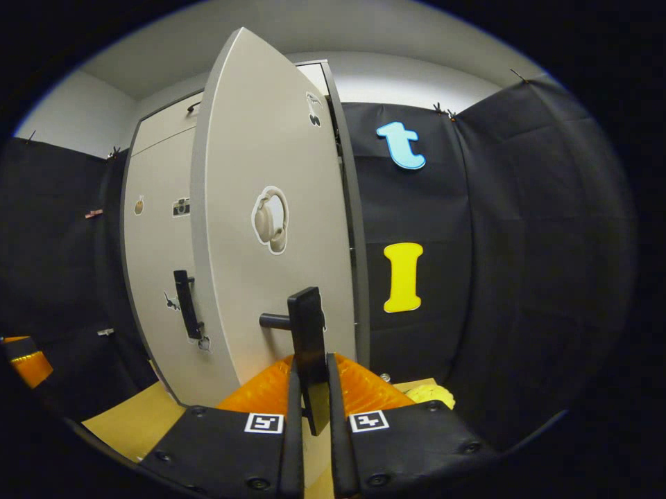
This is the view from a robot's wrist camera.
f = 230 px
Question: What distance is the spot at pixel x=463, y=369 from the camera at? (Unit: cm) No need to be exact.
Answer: 75

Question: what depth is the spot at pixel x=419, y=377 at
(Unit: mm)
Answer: 811

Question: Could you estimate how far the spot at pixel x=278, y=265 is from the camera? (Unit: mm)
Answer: 154

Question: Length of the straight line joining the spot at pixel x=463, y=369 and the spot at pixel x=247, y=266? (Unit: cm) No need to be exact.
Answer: 110

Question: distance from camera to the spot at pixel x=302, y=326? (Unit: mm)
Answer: 115

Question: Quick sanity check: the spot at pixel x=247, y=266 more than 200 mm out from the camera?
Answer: no

